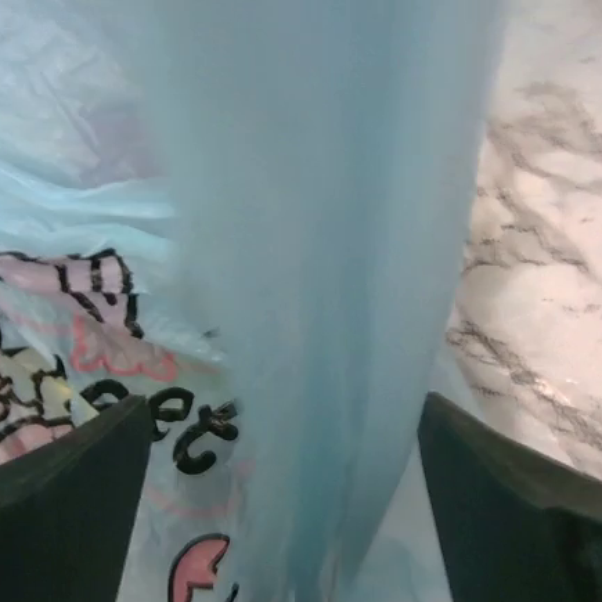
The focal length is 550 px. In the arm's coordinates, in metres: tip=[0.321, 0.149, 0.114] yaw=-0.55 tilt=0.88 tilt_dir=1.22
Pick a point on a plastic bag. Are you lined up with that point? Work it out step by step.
Plastic bag: pixel (317, 125)
Going straight down, the gripper lands at: (345, 373)
Gap right in the picture ~ -0.003 m
Gap up in the picture ~ 0.101 m
Picture right, in the arm's axes = (cos(yaw), sin(yaw)) = (cos(-0.55), sin(-0.55)) = (0.853, -0.523)
Picture up, in the arm's axes = (-sin(yaw), cos(yaw)) = (0.523, 0.853)
Move = gap right * picture right + gap up * picture up = -0.003 * (0.853, -0.523) + 0.101 * (0.523, 0.853) = (0.050, 0.088) m
Goal = tip + move = (0.321, 0.149) + (0.050, 0.088) = (0.371, 0.237) m
Distance to move = sqrt(0.050**2 + 0.088**2) = 0.101 m
Lined up (within 0.02 m)? 0.101 >= 0.02, so no
